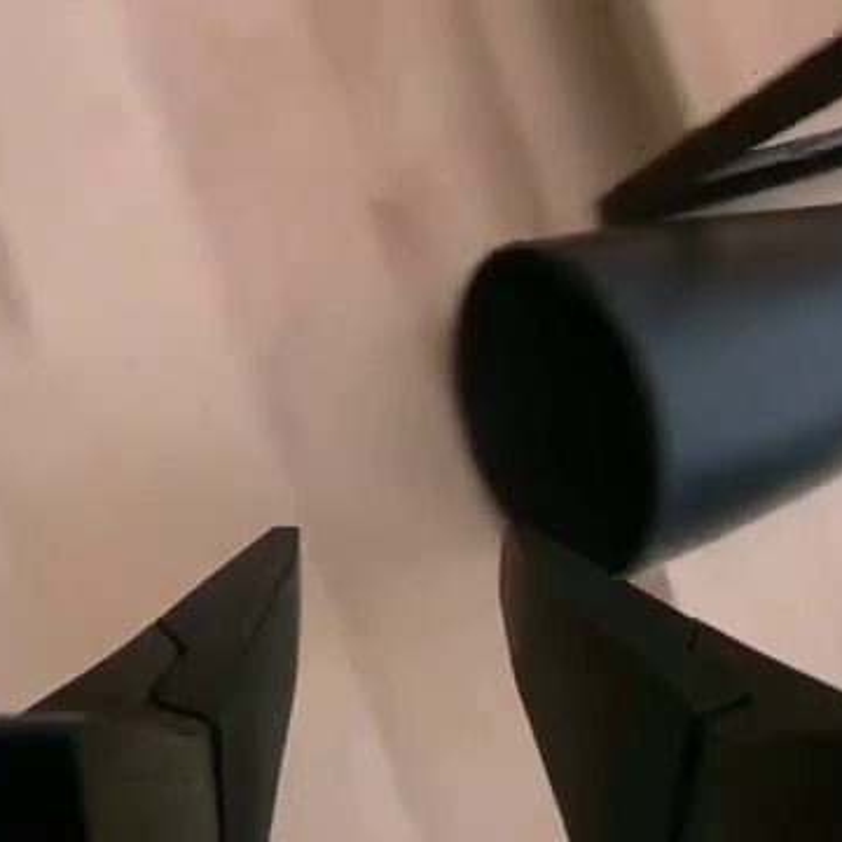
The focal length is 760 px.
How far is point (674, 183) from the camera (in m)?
0.190
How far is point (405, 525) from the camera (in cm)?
20.0
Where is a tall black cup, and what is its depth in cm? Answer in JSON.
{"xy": [702, 354], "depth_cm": 15.0}
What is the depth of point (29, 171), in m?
0.187
